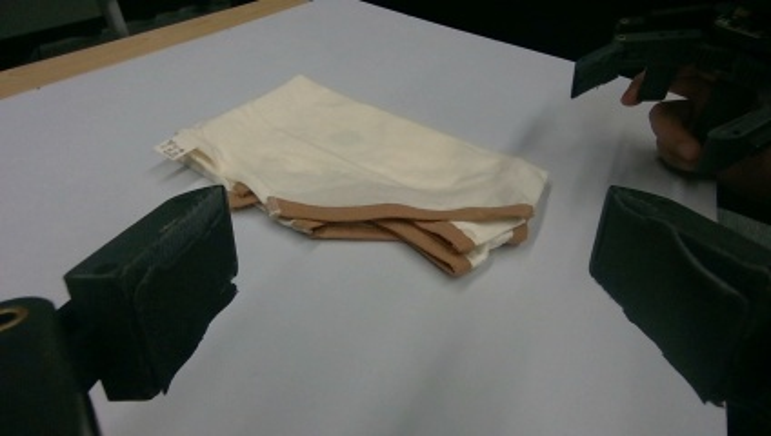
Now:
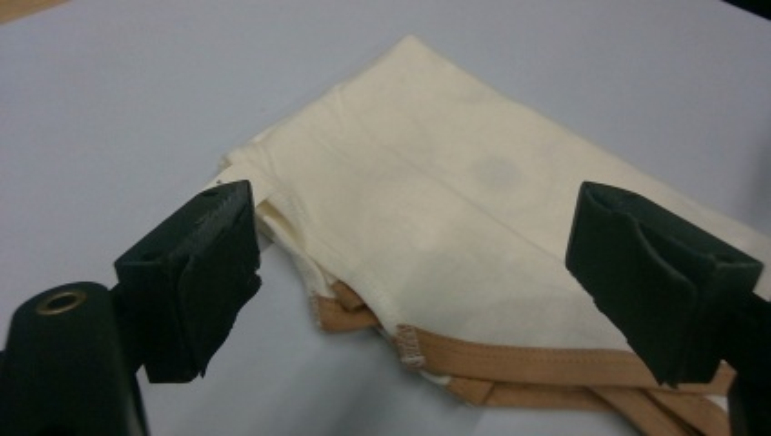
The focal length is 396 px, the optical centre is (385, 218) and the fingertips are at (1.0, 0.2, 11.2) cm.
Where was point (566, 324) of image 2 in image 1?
[368, 194]
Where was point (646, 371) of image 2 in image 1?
[411, 210]
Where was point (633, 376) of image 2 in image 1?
[402, 212]
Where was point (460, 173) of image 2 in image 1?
[323, 138]
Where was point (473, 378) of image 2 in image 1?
[308, 219]
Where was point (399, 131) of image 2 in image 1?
[286, 121]
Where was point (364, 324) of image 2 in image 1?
[250, 201]
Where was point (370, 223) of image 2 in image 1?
[262, 162]
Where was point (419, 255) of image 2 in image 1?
[288, 172]
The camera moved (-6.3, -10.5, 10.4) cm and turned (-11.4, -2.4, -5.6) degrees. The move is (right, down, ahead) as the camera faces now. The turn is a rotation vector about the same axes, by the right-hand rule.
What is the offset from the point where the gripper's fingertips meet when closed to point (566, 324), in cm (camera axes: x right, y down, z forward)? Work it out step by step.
In image 1: (368, 194)
Lens distortion: small
With the camera's turn undone = (368, 194) rotated by (11.4, 2.4, 5.6) degrees = (391, 112)
Shift in y = 112 - 324 = -212 px
Pixels from centre = 112 - 218 = -106 px
Depth = (focal length × move down - pixels from centre × move ahead) / shift = (396 × (-10.5) - (-106) × 10.4) / (-212) = (-4158 - (-1102.4)) / (-212) = -3055.6 / (-212) = 14.4 cm
Right of the camera = (x - centre x) × depth / focal length = (566 - 385) × 14.4 / 396 = 6.6 cm
Down from the camera = (y - centre y) × depth / focal length = (324 - 218) × 14.4 / 396 = 3.9 cm
From the fingertips = (right, down, depth) - fingertips = (6.6, 3.9, 14.4) - (1.0, 0.2, 11.2) = (5.6, 3.7, 3.2) cm
If I closed now, would that point be between the fingertips? no
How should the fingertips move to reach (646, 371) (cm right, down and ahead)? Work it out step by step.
In image 1: (411, 210)
Lens distortion: small
With the camera's turn undone = (411, 210) rotated by (11.4, 2.4, 5.6) degrees = (433, 133)
Shift in y = 133 - 371 = -238 px
Pixels from centre = 133 - 218 = -85 px
Depth = (focal length × move down - pixels from centre × move ahead) / shift = (396 × (-10.5) - (-85) × 10.4) / (-238) = (-4158 - (-884)) / (-238) = -3274 / (-238) = 13.8 cm
Right of the camera = (x - centre x) × depth / focal length = (646 - 385) × 13.8 / 396 = 9.1 cm
Down from the camera = (y - centre y) × depth / focal length = (371 - 218) × 13.8 / 396 = 5.3 cm
From the fingertips = (right, down, depth) - fingertips = (9.1, 5.3, 13.8) - (1.0, 0.2, 11.2) = (8.1, 5.1, 2.6) cm
If I closed now, would that point be between the fingertips? no
